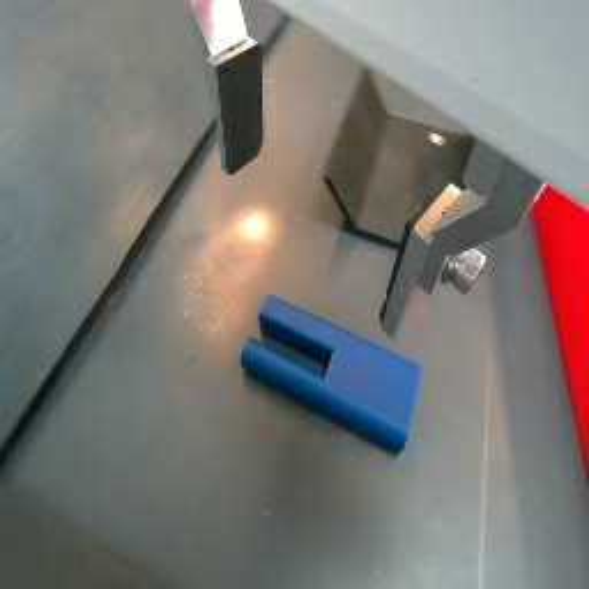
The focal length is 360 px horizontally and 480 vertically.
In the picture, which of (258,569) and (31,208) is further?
(31,208)

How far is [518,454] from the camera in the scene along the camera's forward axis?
200 mm

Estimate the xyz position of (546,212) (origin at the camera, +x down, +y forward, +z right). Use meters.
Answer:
(-0.047, 0.265, 0.192)

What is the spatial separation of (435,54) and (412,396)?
0.16 metres

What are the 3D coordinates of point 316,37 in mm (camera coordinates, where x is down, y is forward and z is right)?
(-226, 417, 33)

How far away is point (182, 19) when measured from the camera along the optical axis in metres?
0.33

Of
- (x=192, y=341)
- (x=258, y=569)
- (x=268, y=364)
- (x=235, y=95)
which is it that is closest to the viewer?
(x=235, y=95)

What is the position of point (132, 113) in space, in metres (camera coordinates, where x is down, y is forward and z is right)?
(-0.106, 0.276, -0.120)

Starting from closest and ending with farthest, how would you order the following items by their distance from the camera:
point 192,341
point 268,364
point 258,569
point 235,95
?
point 235,95 < point 258,569 < point 268,364 < point 192,341

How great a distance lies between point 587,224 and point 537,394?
0.278 ft

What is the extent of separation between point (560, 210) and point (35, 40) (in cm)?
36.8

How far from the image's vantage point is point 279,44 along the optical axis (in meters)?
0.41

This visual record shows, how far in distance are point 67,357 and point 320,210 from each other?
0.20 meters

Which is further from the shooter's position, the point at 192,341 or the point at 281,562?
the point at 192,341

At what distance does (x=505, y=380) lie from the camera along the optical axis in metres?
0.22

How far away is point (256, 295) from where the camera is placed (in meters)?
0.25

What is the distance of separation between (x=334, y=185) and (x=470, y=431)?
147 millimetres

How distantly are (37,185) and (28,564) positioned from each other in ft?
0.54

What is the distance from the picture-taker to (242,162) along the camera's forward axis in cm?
16.5

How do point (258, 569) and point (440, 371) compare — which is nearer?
point (258, 569)

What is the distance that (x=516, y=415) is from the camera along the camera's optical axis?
21.0 cm

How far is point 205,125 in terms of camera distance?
32.2cm

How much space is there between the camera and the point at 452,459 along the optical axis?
0.654ft
